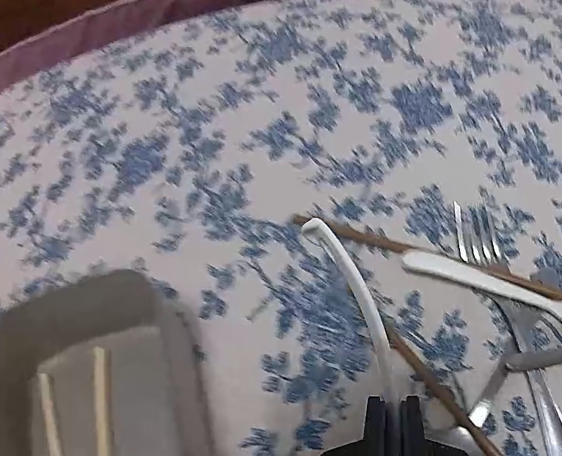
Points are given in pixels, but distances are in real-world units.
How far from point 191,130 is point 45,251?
0.497 ft

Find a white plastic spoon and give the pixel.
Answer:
[358, 284]

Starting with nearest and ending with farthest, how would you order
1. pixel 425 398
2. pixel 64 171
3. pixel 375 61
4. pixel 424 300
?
pixel 425 398 < pixel 424 300 < pixel 64 171 < pixel 375 61

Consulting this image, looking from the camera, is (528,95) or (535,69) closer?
(528,95)

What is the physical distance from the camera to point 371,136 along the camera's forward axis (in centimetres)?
33.1

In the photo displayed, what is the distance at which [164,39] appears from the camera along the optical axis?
1.663 ft

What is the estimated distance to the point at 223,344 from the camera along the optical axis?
0.241 metres

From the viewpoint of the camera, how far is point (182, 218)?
1.006 feet

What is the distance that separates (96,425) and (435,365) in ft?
0.622

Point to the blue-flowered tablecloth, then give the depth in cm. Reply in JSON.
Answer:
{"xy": [174, 152], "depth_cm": 35.5}

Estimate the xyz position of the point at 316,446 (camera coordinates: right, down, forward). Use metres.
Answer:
(0.014, 0.104, 0.198)

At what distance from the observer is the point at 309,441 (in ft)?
0.657

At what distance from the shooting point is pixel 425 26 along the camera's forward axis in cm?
44.5

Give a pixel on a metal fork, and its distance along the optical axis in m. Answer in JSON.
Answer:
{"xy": [479, 237], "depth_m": 0.258}

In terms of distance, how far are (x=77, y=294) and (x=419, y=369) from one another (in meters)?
0.185

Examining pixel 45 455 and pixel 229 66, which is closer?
pixel 45 455

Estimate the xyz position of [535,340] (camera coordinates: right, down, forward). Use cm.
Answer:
(13.6, 5.9, 21.0)

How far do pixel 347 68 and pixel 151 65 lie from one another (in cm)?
21.7

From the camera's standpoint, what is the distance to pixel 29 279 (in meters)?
0.301

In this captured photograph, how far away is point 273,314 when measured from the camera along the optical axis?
0.814ft
